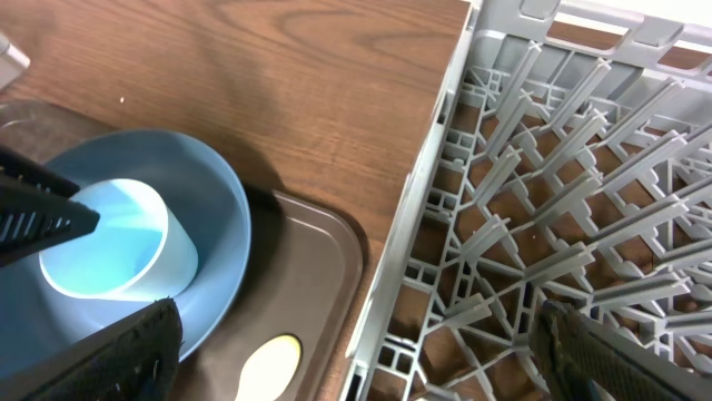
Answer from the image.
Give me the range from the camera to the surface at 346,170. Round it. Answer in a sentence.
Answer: Relative to the camera, the surface at 346,170 sits at a depth of 0.34 meters.
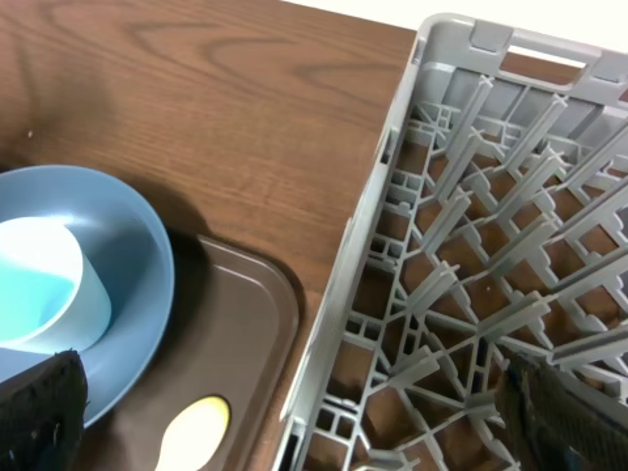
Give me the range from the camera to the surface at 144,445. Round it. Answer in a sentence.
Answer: Relative to the camera, the surface at 144,445 sits at a depth of 0.27 meters.
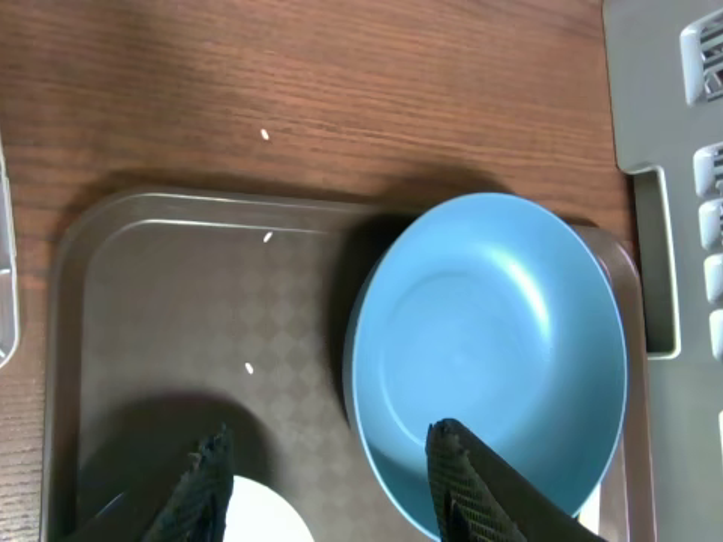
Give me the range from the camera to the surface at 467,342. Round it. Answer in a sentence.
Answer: Relative to the camera, the surface at 467,342 sits at a depth of 0.33 meters.
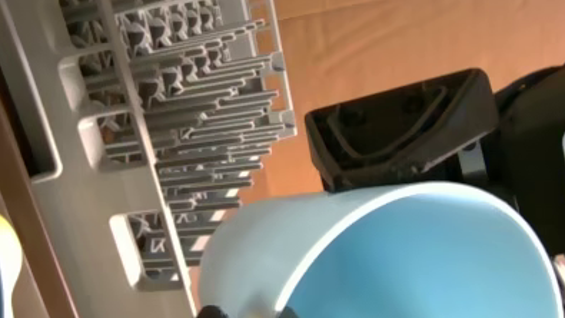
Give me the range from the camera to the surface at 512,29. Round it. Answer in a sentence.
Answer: Relative to the camera, the surface at 512,29 sits at a depth of 0.77 meters.
